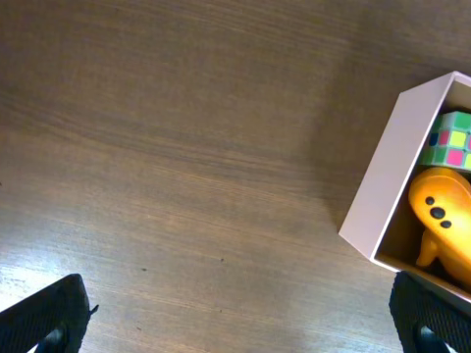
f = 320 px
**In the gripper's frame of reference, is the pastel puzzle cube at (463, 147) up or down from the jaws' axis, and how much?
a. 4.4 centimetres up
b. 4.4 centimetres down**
b.

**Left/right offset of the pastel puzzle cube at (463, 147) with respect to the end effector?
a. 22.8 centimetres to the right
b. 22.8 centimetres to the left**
a.

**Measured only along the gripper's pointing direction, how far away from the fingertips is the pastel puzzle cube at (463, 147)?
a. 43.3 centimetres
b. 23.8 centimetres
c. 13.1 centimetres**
b.

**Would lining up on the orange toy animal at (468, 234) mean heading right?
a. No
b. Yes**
b.

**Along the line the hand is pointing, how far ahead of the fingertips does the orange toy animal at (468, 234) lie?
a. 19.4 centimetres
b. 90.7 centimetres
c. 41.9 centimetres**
a.

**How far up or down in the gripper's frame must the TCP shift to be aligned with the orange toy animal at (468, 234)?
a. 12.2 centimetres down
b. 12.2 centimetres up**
a.

